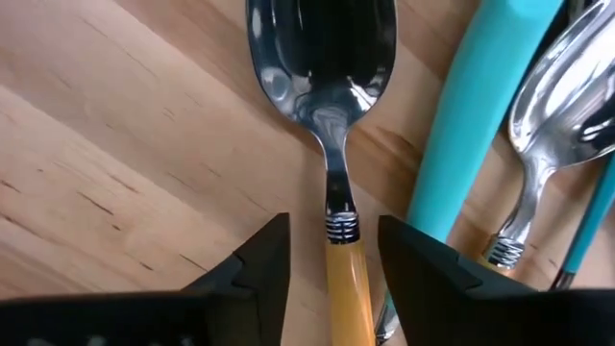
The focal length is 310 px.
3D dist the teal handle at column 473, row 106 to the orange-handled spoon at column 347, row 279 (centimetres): 6.6
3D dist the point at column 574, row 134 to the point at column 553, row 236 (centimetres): 4.3
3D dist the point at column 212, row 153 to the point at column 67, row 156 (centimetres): 4.9
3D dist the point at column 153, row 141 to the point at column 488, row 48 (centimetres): 10.3
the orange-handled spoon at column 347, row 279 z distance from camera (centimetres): 10.4
